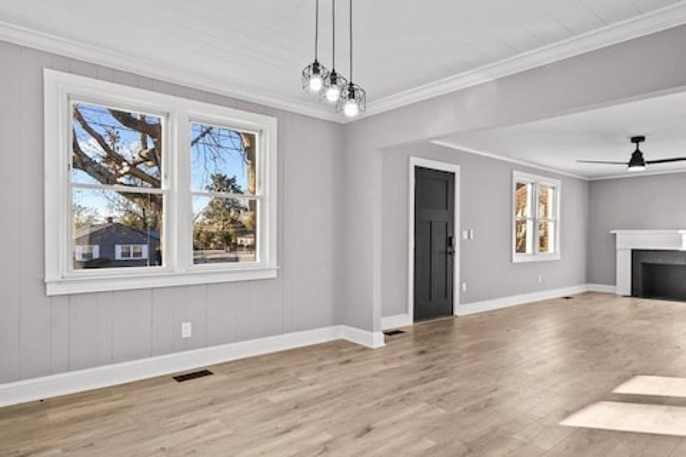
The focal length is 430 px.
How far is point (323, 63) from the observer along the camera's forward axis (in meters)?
3.54

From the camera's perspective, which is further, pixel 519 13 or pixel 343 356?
pixel 343 356

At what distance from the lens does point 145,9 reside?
272 cm

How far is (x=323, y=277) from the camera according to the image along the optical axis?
495 centimetres

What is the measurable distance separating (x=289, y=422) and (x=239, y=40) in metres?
2.70

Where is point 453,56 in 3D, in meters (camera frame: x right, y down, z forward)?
(0.86, -1.35, 3.48)

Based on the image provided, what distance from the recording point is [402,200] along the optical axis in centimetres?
587

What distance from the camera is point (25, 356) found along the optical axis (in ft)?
9.73

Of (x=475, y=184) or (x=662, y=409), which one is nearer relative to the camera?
(x=662, y=409)

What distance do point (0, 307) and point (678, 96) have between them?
19.6 ft

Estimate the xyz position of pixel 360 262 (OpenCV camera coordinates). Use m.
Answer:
(0.19, 0.38, 4.91)

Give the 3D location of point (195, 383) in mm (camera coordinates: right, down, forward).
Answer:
(-1215, 1271, 3458)

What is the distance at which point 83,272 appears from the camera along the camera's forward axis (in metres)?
3.26

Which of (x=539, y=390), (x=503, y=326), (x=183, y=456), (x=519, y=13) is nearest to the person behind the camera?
(x=183, y=456)

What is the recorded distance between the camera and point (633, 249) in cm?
922

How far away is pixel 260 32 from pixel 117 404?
9.30 feet

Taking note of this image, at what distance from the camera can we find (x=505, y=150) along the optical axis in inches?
274

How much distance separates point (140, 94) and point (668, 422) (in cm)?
455

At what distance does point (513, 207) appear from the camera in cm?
772

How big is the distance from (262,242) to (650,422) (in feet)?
11.2

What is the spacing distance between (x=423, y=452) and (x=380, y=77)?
3019mm

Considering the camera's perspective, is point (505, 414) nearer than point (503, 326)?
Yes

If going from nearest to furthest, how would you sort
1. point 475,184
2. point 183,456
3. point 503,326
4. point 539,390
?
point 183,456 < point 539,390 < point 503,326 < point 475,184
